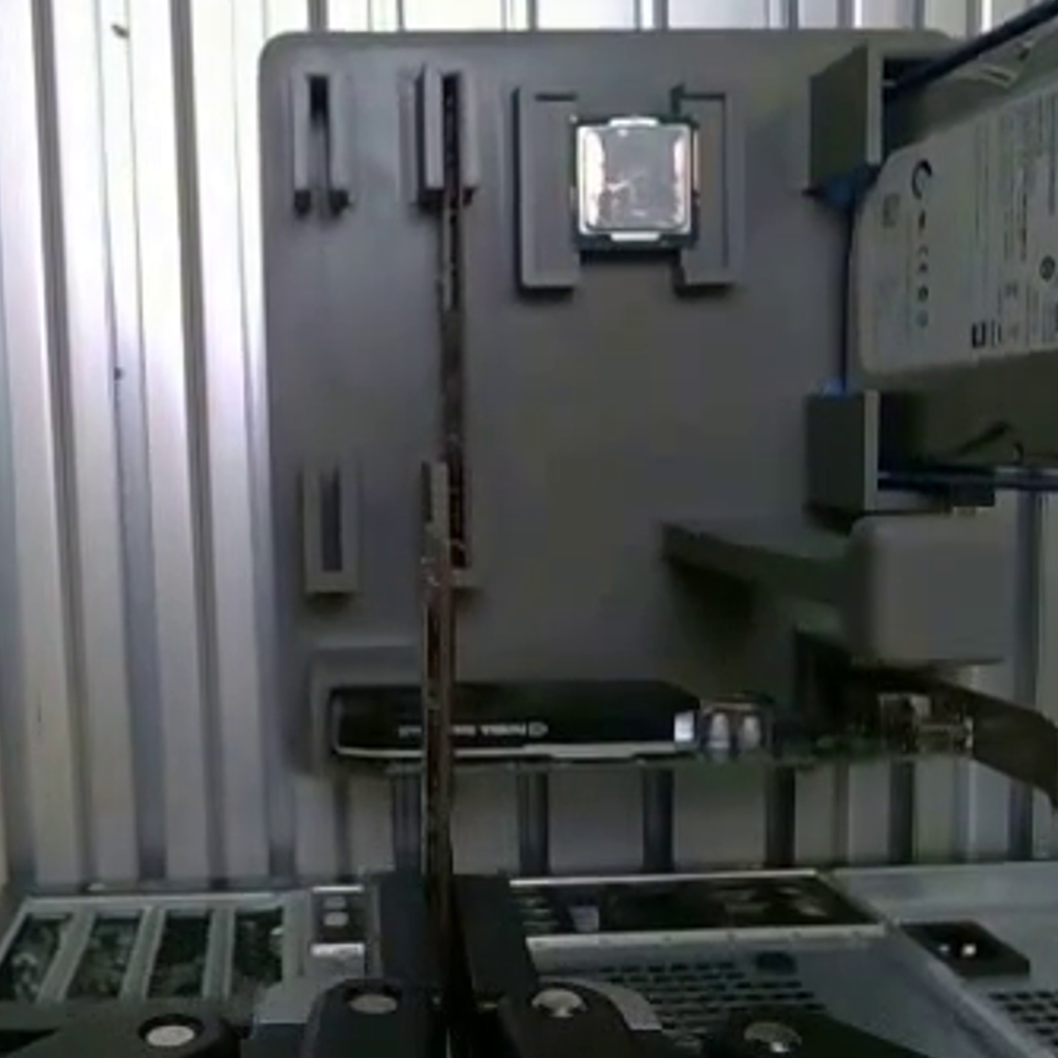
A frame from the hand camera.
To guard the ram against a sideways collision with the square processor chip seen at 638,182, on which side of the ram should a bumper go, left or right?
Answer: right
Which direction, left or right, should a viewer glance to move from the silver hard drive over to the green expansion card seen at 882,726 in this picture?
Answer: left
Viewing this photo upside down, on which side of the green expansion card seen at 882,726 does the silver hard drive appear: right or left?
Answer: left
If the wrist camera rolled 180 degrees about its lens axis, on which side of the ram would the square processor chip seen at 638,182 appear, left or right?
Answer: left
